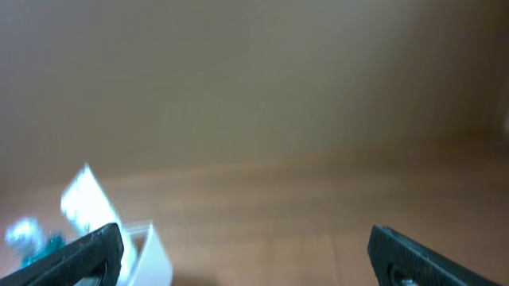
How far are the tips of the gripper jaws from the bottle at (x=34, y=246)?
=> 34.4 cm
